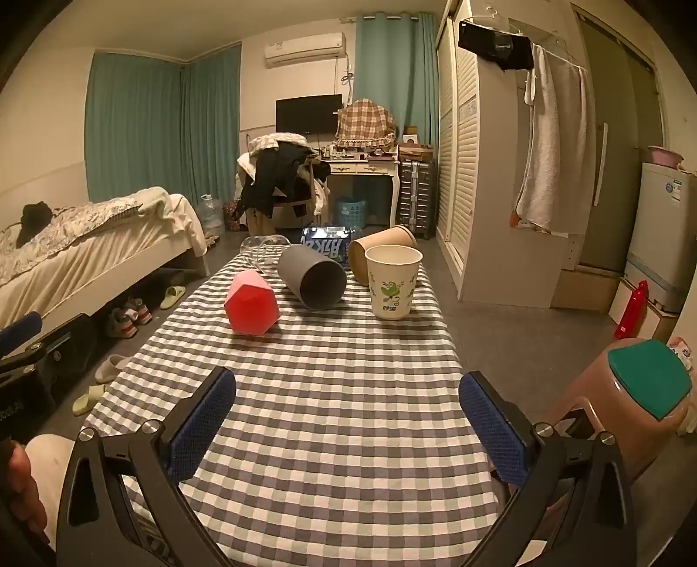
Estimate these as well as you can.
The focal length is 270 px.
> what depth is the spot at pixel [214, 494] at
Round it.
About 14 cm.
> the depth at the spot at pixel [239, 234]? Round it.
Roughly 256 cm.
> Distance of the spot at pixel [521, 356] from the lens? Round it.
97 cm.
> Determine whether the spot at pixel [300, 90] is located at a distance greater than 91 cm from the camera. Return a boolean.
true
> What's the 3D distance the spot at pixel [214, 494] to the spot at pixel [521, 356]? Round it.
Best guess: 120 cm.
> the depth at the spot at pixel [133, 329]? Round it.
Somewhere near 105 cm.
